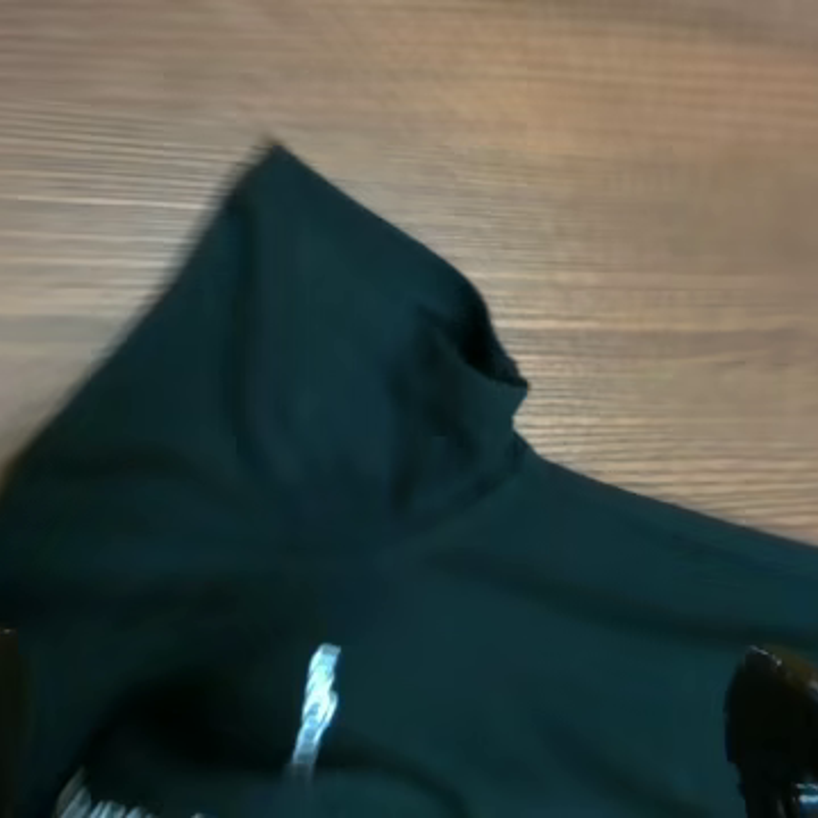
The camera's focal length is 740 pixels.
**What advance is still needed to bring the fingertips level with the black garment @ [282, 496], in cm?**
15.6 centimeters forward.

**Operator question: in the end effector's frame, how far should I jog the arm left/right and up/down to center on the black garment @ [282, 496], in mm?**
You'd move 37 millimeters left and 73 millimeters down.

